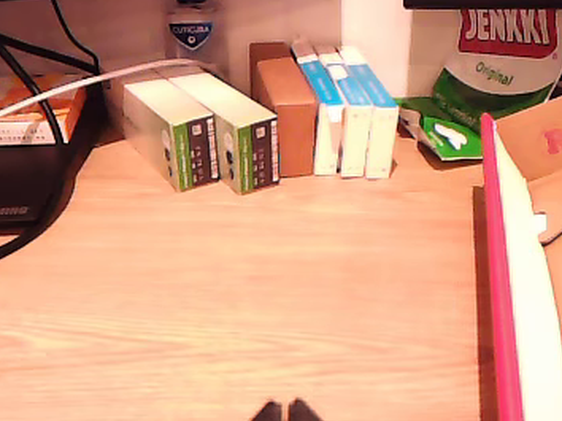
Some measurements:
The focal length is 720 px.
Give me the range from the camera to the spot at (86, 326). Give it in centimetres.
The camera is 36.2 cm from the spot at (86, 326).
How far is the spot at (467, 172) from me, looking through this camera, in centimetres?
Its depth is about 51.0 cm.
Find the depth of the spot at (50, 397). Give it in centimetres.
Somewhere near 31.5 cm.
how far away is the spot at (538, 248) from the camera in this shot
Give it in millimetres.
376 mm or so.
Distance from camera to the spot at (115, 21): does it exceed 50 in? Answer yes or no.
no
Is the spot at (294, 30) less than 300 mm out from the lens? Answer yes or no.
no
